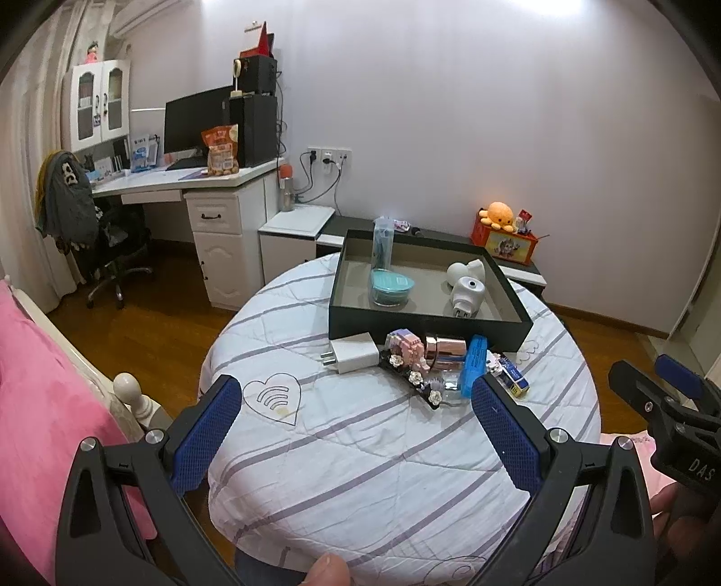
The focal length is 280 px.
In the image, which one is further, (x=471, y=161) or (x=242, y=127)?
(x=471, y=161)

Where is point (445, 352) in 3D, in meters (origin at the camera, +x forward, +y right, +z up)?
(0.305, 0.106, -0.064)

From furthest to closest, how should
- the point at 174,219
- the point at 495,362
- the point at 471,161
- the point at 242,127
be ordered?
the point at 174,219
the point at 471,161
the point at 242,127
the point at 495,362

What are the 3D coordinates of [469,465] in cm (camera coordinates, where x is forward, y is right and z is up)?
(22.0, 11.4, -16.7)

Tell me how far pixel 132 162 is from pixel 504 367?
2489 mm

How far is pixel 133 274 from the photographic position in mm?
1600

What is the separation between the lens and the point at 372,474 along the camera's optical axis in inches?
8.42

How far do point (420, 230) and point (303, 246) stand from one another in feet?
2.116

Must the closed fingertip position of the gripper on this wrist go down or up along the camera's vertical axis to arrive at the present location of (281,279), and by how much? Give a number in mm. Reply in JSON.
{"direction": "up", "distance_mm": 63}

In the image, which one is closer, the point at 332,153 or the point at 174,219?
the point at 332,153

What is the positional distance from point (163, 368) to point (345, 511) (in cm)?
125.3

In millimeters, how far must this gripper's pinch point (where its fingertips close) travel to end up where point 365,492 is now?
153

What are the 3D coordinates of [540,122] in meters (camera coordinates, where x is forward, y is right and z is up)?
(1.013, 0.998, 0.930)

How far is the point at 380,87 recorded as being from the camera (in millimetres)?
1103

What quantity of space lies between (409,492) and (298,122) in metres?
1.592

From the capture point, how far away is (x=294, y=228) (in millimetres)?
1293

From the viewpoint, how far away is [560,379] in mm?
306

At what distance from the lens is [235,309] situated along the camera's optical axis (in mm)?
1417

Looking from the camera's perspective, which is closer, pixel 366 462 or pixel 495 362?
pixel 366 462

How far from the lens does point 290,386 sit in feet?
0.943

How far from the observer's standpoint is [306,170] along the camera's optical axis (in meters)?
1.425

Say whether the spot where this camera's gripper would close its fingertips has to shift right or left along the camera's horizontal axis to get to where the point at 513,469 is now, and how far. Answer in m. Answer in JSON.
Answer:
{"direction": "right", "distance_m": 0.052}

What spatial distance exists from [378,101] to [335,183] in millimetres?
523

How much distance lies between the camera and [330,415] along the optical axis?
26.4 centimetres

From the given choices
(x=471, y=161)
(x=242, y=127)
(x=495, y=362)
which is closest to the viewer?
(x=495, y=362)

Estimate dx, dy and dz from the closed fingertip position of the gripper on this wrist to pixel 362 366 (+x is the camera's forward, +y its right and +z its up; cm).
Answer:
(18.7, 1.1, -4.6)

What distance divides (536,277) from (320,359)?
1.317m
